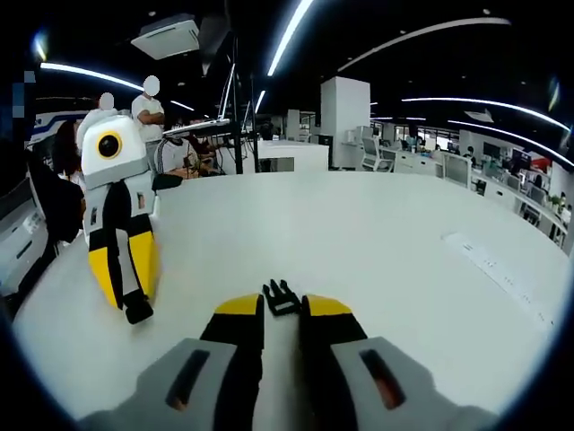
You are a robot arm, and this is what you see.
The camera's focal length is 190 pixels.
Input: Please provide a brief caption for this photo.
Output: Robot grippers at a white table in an office
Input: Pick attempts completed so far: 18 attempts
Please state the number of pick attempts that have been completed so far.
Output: 18 attempts
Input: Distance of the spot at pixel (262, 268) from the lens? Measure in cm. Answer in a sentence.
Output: Measured from the camera, the spot at pixel (262, 268) is 16.2 centimeters away.
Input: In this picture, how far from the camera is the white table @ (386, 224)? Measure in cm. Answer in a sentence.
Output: The distance between the lens and the white table @ (386, 224) is 23.8 centimeters.
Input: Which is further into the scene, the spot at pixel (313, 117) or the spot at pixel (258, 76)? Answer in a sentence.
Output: In terms of distance to the camera, between the spot at pixel (313, 117) and the spot at pixel (258, 76) the larger belongs to the spot at pixel (313, 117).
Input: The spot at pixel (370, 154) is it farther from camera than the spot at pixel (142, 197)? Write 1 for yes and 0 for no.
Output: 1
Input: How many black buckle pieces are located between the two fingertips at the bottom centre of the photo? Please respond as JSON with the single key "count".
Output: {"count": 1}
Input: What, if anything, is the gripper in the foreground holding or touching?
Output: A small black buckle piece
